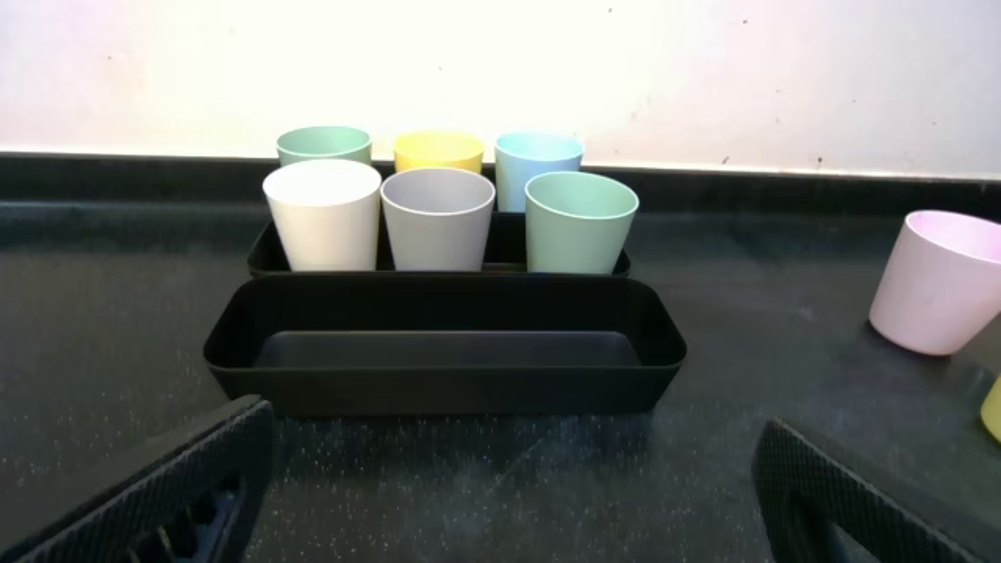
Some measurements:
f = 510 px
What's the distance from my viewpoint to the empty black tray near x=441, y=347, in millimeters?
about 333 millimeters

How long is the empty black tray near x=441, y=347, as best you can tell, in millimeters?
about 262 millimeters

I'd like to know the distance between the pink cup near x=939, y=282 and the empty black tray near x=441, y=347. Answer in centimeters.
about 33 centimeters

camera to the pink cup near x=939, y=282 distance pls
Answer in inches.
about 13 inches

